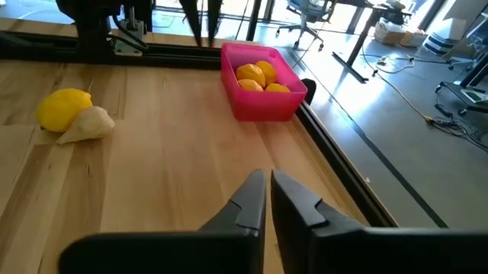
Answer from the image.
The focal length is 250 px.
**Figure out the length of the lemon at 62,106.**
2.5in

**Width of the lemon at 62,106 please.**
1.7in

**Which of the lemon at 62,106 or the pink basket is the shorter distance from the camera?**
the lemon

